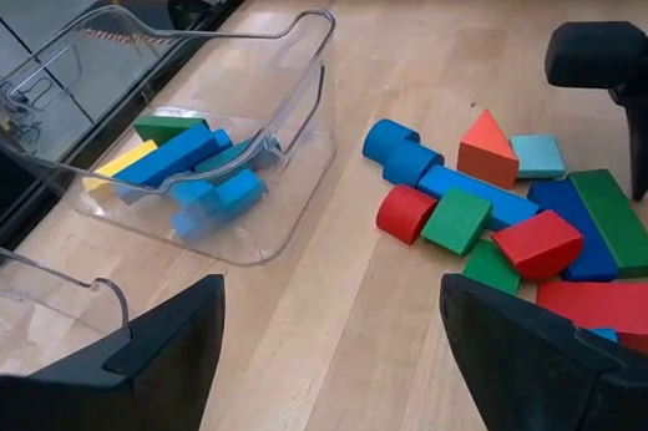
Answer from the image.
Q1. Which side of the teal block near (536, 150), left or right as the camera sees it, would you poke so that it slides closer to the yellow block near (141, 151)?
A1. Right

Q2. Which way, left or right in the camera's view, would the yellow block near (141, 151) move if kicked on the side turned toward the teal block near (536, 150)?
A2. Left

